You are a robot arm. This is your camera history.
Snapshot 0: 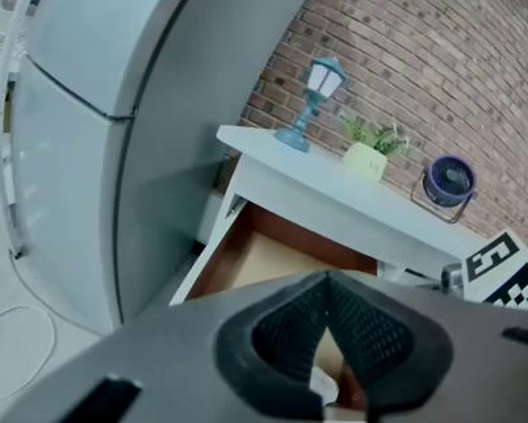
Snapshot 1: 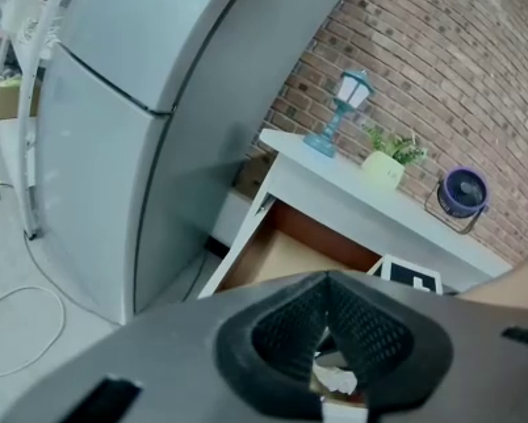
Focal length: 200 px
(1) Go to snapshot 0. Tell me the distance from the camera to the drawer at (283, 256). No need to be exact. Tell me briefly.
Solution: Approximately 425 mm.
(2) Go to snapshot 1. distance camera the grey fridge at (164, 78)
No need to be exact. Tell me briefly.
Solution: The camera is 248 mm from the grey fridge at (164, 78).
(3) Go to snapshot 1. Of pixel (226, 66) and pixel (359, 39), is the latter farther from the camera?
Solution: Yes
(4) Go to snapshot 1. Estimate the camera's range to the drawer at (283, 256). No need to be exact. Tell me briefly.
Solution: 426 mm, roughly.
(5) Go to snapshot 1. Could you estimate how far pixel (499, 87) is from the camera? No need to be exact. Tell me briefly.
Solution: 375 mm, roughly.
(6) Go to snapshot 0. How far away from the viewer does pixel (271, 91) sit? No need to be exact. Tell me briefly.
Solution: Roughly 709 mm.
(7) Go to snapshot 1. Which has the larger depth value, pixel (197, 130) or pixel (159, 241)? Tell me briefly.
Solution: Pixel (159, 241), by depth.
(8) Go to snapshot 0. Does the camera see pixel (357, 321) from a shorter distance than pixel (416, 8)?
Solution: Yes
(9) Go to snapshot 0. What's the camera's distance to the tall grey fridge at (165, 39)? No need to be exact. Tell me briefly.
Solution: Depth: 239 mm.
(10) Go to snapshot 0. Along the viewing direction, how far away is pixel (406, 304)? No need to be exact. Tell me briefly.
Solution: Estimated at 60 mm.
